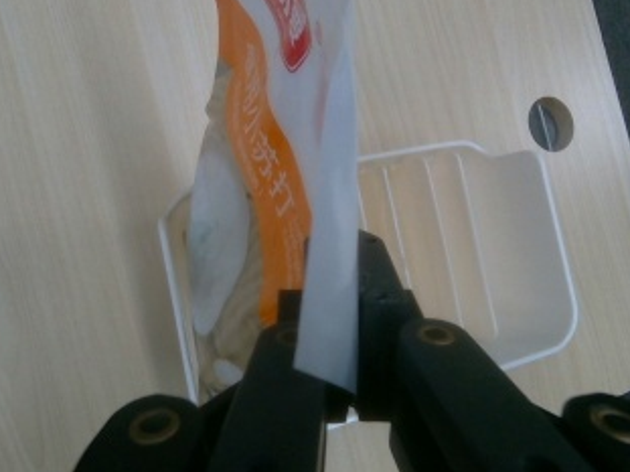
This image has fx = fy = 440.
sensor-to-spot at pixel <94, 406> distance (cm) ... 28
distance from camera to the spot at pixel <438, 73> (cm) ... 37
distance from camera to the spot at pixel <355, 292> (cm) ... 8
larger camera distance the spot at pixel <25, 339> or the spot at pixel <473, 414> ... spot at pixel <25, 339>
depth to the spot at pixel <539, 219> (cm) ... 28
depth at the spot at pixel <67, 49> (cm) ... 29
